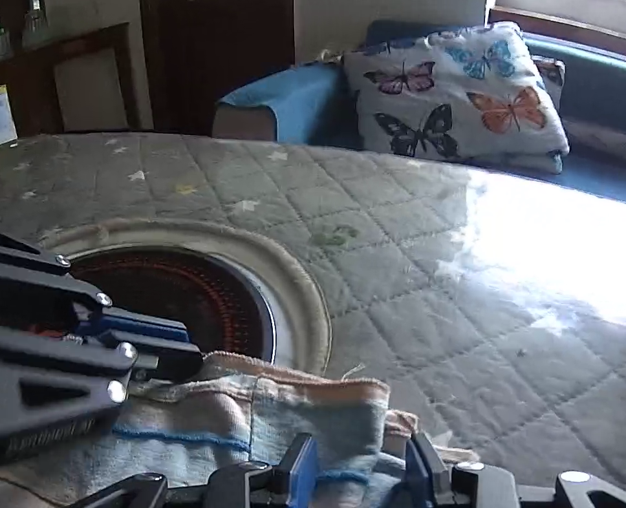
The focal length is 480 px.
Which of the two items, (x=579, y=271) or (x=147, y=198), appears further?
(x=147, y=198)

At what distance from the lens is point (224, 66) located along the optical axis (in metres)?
2.283

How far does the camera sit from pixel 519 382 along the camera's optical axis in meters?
0.215

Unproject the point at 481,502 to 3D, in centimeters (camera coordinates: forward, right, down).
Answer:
(7.2, 2.9, 4.3)

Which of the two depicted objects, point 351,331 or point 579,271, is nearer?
point 351,331

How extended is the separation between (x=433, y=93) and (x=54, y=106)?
245.1cm

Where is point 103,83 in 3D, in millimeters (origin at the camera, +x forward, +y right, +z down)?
(2431, -1196, -1002)

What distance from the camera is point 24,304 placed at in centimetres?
16.9

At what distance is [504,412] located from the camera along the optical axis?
0.661 feet

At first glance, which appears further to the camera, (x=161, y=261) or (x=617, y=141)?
(x=617, y=141)

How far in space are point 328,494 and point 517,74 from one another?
1448 mm

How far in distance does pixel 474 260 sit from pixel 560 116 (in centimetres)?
144.6

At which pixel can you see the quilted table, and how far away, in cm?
[490,295], 27.7 cm

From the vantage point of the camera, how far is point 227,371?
19.3cm

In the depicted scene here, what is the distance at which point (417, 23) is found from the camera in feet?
5.447

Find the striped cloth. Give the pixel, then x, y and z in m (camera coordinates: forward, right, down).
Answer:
(255, 429), at (0.167, -0.022, 0.064)

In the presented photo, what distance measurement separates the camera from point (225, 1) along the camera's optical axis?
2.143 m

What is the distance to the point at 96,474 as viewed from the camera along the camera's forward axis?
0.520ft

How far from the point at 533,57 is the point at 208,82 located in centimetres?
160.7
